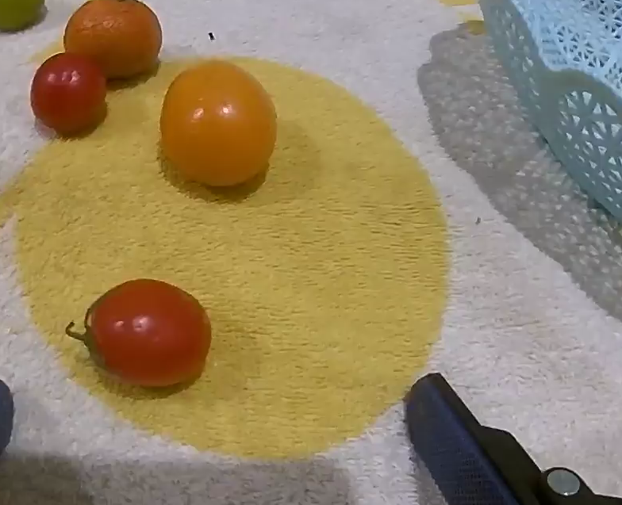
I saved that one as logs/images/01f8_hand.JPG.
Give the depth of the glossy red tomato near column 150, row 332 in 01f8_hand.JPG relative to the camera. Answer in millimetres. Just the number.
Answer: 96
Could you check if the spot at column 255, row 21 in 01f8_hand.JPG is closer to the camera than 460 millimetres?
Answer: Yes
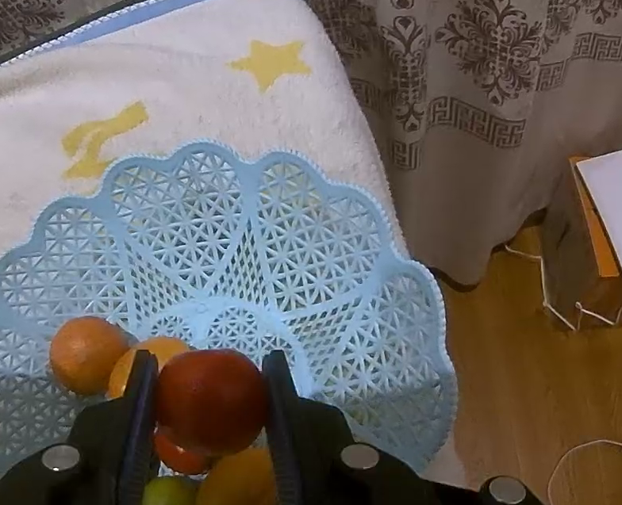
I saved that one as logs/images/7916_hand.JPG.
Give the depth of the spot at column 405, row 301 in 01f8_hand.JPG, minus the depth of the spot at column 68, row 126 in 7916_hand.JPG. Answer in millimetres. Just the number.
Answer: -177
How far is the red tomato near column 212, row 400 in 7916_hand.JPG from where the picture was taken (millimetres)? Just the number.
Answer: 106
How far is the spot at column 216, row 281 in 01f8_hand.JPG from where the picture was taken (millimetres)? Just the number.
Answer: 129
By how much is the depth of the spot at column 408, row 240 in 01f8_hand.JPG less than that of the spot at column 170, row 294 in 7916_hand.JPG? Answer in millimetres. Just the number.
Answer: 96
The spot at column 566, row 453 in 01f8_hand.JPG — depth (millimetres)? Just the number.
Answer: 112
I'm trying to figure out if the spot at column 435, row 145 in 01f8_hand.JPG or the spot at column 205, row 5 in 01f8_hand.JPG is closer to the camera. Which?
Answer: spot at column 435, row 145 in 01f8_hand.JPG
